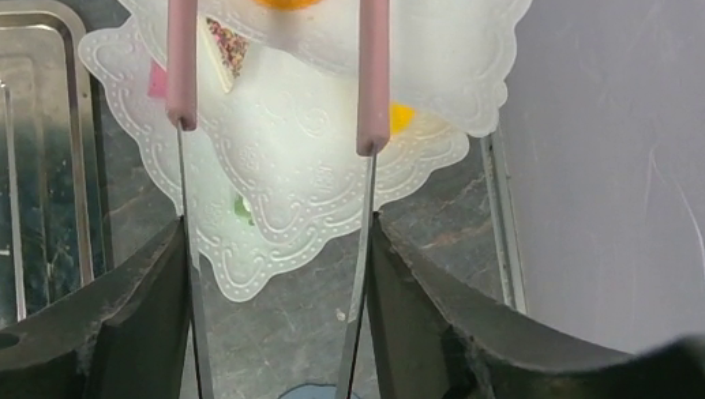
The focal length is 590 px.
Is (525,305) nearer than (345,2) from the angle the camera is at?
No

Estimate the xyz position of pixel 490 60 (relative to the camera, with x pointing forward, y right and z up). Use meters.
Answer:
(0.258, 0.058, 0.060)

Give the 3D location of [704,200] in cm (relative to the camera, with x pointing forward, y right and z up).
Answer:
(39.5, 21.9, 0.0)

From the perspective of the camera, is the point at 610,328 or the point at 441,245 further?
the point at 441,245

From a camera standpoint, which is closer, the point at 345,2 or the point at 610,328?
the point at 345,2

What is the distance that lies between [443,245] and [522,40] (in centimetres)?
20.4

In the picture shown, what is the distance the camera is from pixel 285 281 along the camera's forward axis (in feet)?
1.593

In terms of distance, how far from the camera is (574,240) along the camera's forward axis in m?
0.517

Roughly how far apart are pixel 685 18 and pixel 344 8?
0.262m

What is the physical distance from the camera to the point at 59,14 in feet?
1.469

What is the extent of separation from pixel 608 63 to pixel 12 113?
18.17 inches

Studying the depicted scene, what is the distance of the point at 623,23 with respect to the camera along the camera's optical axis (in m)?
0.441

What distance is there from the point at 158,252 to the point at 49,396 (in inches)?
2.27

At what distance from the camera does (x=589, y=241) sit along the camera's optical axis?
49.8 cm

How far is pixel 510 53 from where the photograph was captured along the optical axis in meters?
0.261

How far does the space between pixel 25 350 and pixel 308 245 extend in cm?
41.0

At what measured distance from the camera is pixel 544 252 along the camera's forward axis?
21.52 inches

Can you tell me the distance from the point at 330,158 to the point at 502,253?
244 mm

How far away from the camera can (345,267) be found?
1.647 feet

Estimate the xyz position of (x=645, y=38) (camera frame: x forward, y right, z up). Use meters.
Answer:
(0.423, 0.200, 0.112)

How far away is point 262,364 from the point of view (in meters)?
0.473

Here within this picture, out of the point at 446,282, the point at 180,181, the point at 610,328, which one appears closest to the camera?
the point at 446,282

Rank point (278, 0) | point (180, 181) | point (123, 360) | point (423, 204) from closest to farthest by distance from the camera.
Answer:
1. point (123, 360)
2. point (278, 0)
3. point (180, 181)
4. point (423, 204)
